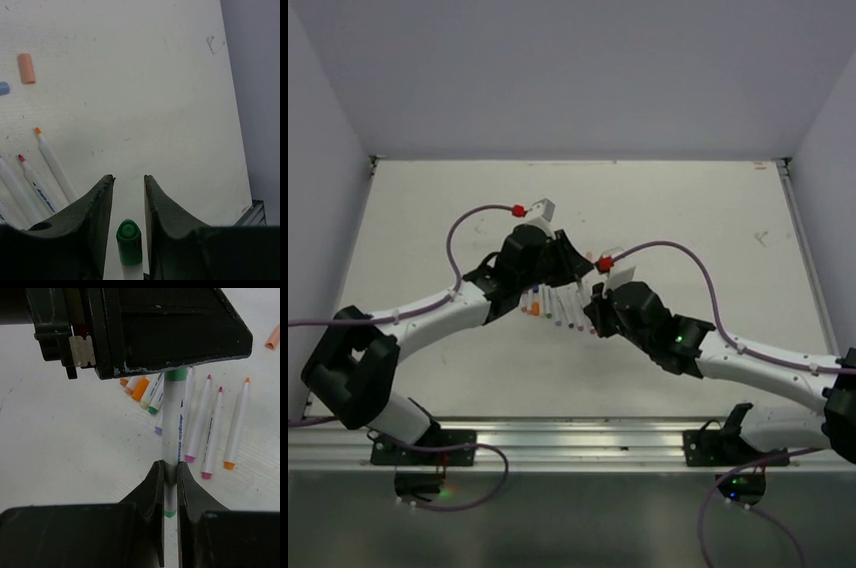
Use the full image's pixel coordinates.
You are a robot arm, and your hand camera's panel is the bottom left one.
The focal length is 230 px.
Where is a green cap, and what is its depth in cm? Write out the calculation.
Location: (176, 375)
Edge pixels: (165, 374), (187, 374)
Size in the image = 187 - 165 = 22 px
Physical size ≈ 1.1 cm
Depth = focal length * physical size / size in the image = 230 * 1.1 / 22 = 11.5 cm
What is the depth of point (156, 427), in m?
0.281
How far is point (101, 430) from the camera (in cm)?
30.7
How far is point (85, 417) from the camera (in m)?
0.315
